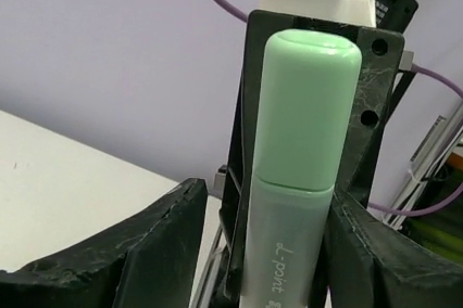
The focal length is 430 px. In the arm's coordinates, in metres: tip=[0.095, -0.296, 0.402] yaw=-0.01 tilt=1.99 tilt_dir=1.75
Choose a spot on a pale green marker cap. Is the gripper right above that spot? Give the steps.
Pale green marker cap: pixel (311, 74)
Spot straight below the gripper: (246, 221)
Offset right in the picture ~ -0.007 m, after correcting for the viewing angle (in raw pixels, the point is right of the landing spot)
Offset up in the picture ~ -0.028 m, after correcting for the viewing angle (in raw pixels, the point is above the landing spot)
Picture right, in the arm's axes = (cos(yaw), sin(yaw)) = (cos(-0.01), sin(-0.01)) = (1.000, -0.010)
Picture up, in the arm's axes = (-sin(yaw), cos(yaw)) = (0.010, 1.000)
Move = offset right * picture right + offset up * picture up = -0.007 * (1.000, -0.010) + (-0.028) * (0.010, 1.000) = (-0.007, -0.028) m
Goal = tip + move = (0.095, -0.296) + (-0.007, -0.028) = (0.088, -0.324) m
Length of the move = sqrt((-0.007)**2 + (-0.028)**2) = 0.029 m
Lined up (within 0.02 m)? 0.029 >= 0.02, so no
